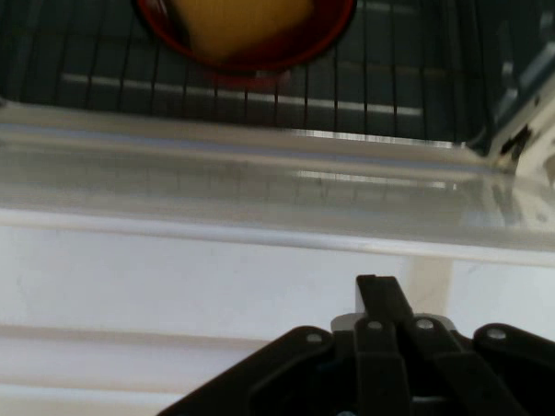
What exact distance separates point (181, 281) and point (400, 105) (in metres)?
0.226

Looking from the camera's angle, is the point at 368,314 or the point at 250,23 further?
the point at 250,23

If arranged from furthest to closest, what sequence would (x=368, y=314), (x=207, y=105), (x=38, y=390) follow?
1. (x=207, y=105)
2. (x=38, y=390)
3. (x=368, y=314)

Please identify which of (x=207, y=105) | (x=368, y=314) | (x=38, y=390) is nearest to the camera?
(x=368, y=314)

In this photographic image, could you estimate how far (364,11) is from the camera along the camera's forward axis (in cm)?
49.2

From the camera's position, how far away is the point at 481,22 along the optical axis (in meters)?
0.446

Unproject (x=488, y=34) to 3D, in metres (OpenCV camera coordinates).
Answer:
(0.163, -0.135, 0.436)

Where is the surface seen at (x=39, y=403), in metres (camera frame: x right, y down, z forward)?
(-0.157, 0.129, 0.370)

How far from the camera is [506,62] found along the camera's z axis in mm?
410

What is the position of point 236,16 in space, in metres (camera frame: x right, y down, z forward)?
(-0.030, -0.137, 0.400)

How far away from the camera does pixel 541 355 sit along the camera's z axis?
124mm

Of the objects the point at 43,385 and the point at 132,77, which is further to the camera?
the point at 132,77

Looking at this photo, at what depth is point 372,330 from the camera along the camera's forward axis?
132mm

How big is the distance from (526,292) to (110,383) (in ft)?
1.045

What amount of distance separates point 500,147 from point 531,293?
0.386 ft

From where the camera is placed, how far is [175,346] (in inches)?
15.52

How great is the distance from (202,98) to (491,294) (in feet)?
0.907

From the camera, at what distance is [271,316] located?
1.346 ft

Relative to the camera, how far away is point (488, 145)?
43.7 cm

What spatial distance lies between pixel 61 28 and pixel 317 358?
427 millimetres

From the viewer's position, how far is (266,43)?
417mm

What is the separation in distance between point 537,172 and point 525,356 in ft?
1.137
